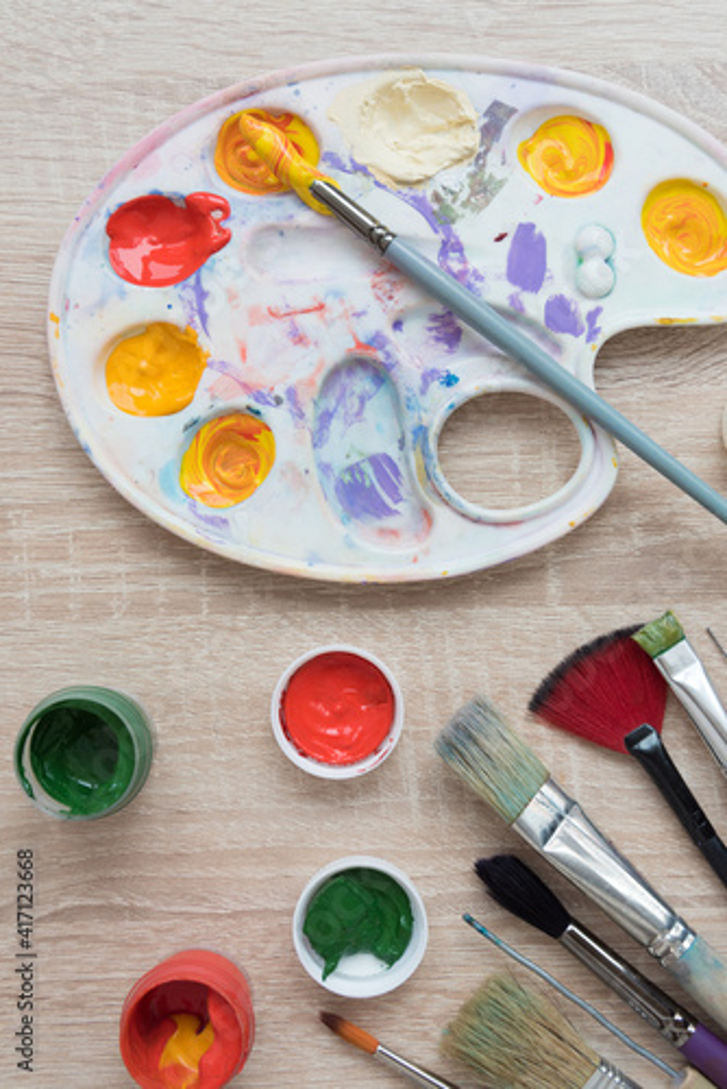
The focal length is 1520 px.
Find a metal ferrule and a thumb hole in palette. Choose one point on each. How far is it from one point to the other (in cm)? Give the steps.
Metal ferrule: pixel (601, 872), depth ≈ 40.2 cm
Thumb hole in palette: pixel (508, 449), depth ≈ 42.2 cm
Gap in the image plane ≈ 11.6 cm
Depth gap = 42.2 − 40.2 = 2.0 cm
Distance = √(gap in the image plane² + depth gap²) = √(11.6² + 2.0²) = 11.8 cm
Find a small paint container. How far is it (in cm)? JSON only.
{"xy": [351, 918], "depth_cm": 40.4}
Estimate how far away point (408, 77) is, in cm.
40.7
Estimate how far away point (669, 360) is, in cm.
42.4
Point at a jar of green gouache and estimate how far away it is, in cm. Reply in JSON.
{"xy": [83, 752], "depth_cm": 40.5}
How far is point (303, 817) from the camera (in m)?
0.416
